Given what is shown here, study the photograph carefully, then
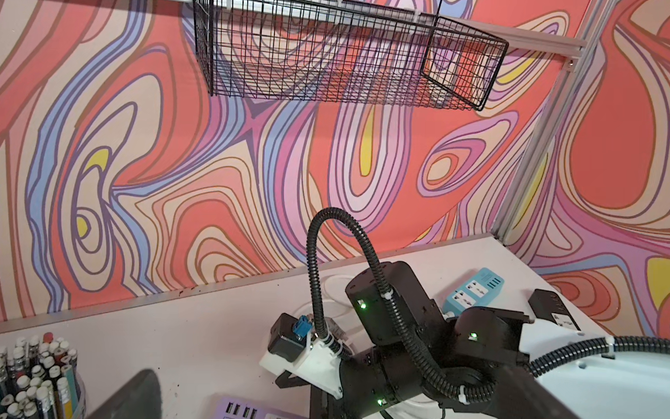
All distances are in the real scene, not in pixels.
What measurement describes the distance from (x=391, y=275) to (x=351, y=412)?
147 millimetres

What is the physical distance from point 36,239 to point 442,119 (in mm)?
717

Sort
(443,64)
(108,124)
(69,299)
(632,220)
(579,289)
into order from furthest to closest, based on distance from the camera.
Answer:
(579,289) → (632,220) → (443,64) → (69,299) → (108,124)

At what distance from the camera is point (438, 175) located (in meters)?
0.783

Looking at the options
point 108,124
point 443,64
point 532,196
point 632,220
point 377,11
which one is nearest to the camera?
point 108,124

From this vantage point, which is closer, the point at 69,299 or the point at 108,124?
the point at 108,124

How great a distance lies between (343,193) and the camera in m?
0.697

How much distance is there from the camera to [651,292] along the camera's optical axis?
68.5 centimetres

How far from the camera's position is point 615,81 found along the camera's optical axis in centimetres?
69.8

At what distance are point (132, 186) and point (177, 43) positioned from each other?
20.8 cm

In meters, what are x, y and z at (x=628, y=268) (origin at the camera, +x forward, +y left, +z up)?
(0.715, -0.591, -0.109)

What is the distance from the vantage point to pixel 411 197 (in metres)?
0.780

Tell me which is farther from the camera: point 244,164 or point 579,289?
point 579,289

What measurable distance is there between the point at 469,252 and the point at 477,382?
595mm

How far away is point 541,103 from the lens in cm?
79.5

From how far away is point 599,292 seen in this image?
77.1 centimetres

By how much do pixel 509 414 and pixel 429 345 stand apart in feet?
0.754

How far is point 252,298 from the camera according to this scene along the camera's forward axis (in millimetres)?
619

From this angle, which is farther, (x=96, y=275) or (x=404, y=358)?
(x=96, y=275)

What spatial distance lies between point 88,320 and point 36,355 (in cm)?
28.0

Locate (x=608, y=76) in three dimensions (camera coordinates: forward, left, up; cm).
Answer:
(70.8, -56.0, 25.8)

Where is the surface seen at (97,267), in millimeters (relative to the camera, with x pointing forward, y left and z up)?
(541, 376, -85)

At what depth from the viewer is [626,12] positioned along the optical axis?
2.196 feet
